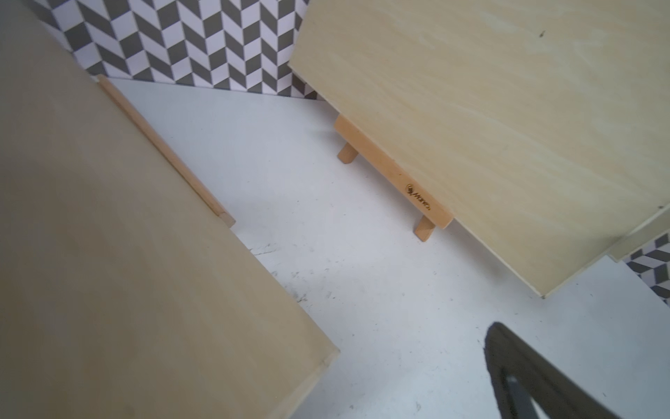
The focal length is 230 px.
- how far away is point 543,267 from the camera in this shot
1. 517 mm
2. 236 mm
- 2
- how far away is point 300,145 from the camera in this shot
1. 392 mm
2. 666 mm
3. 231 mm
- 1
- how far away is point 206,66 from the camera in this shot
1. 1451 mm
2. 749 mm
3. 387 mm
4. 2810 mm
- 3
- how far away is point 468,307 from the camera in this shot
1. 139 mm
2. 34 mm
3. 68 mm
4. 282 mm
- 4
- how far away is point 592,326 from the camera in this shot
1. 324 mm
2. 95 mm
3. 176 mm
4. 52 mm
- 1
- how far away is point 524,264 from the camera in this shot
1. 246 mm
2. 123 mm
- 1
